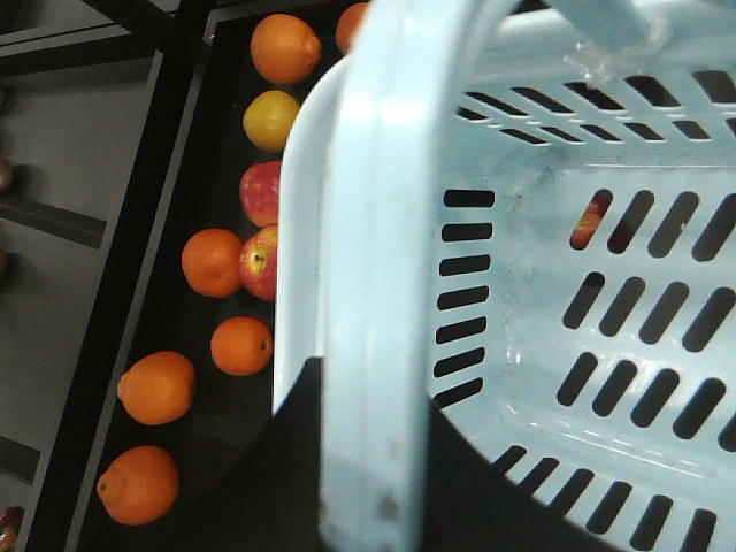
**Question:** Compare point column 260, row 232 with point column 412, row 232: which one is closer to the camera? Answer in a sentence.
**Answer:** Of point column 260, row 232 and point column 412, row 232, the shallower in depth is point column 412, row 232.

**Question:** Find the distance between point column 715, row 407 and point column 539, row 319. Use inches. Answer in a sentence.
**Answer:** In the real scene, point column 715, row 407 and point column 539, row 319 are separated by 3.4 in, point to point.

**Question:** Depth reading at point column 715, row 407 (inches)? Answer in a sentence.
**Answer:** Looking through the camera, point column 715, row 407 is about 10.3 in away.

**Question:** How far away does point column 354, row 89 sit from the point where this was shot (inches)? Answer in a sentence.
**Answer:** Seen from the camera, point column 354, row 89 lies at a depth of 3.0 in.

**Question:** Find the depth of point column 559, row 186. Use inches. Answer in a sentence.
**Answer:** The estimated depth of point column 559, row 186 from the camera is 11.5 in.

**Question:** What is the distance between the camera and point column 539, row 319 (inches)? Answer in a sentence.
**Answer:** From where the picture was taken, point column 539, row 319 is about 12.0 in away.

